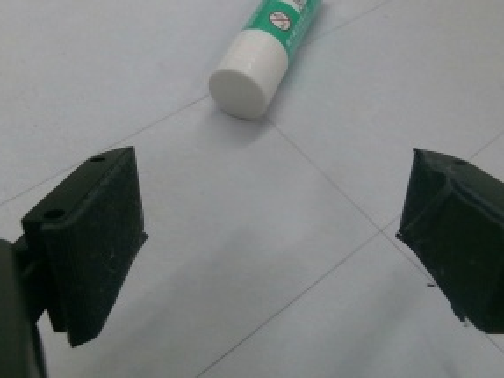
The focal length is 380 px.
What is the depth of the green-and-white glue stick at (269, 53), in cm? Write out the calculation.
Actual size ≈ 2.4 cm
Edge pixels: (237, 37), (290, 64)
Size in the image = √((290 - 237)² + (64 - 37)²) = 59 px
Depth = focal length · actual size / size in the image = 380 · 2.4 / 59 = 15.5 cm
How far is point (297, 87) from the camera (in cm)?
17.2
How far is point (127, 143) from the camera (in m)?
0.156
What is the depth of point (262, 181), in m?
0.148
